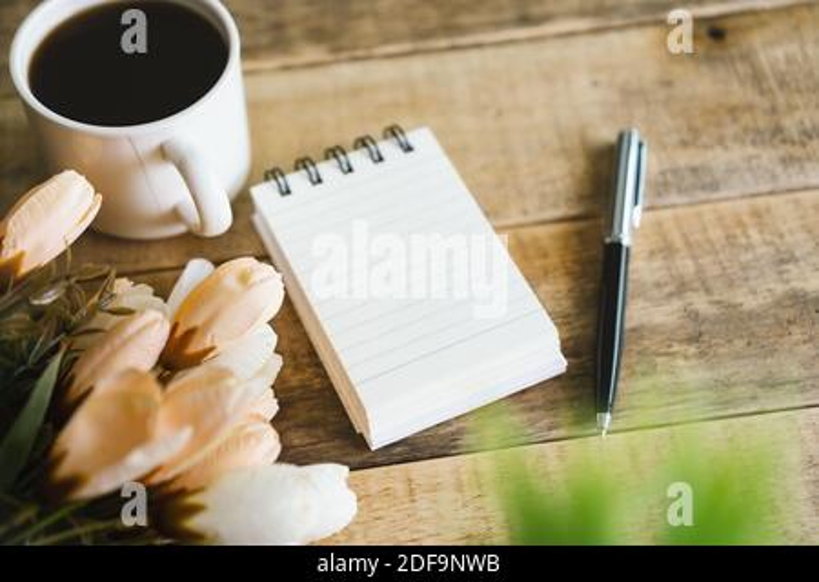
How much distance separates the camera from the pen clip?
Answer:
Looks like 79.8 cm.
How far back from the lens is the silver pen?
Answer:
Around 76.9 cm.
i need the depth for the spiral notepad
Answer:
That's 75.7 cm.
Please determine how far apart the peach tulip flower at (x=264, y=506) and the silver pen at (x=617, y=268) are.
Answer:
That's roughly 21.6 cm.
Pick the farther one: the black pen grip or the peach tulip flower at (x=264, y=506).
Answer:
My answer is the black pen grip.
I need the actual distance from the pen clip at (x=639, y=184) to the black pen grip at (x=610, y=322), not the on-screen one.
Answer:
Around 7.6 cm.
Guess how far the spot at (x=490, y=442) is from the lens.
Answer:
73.5 cm.
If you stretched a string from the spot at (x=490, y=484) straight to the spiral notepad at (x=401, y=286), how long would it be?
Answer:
Approximately 9.2 cm.
